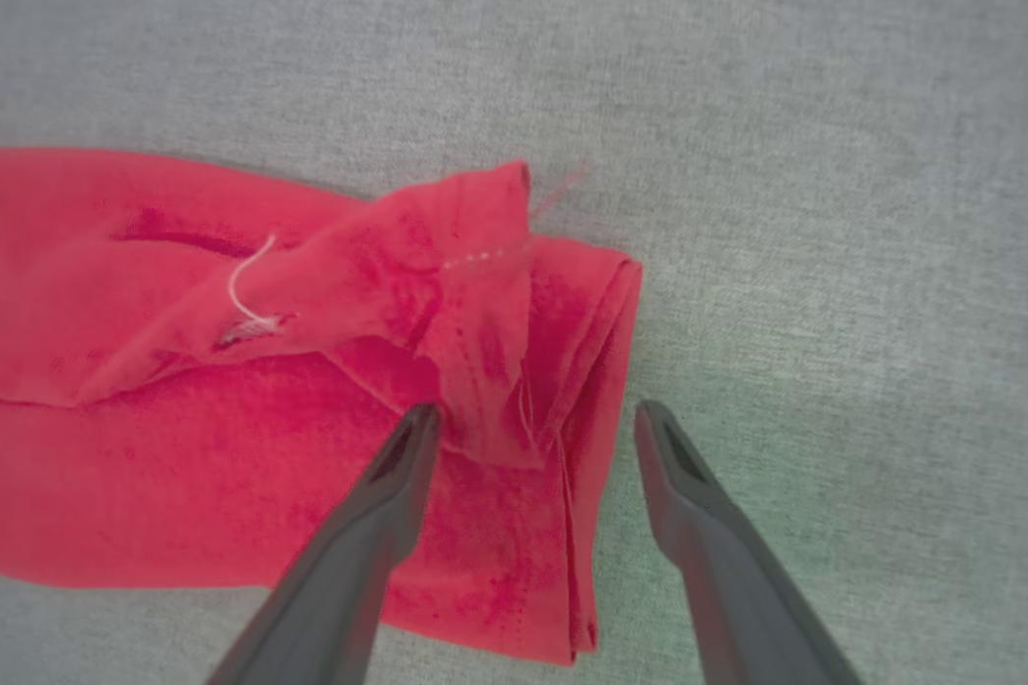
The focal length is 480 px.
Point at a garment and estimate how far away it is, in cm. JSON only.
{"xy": [141, 437], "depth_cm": 13.2}
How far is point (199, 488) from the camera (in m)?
0.131
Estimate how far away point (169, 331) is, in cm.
11.6
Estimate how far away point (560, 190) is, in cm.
12.7
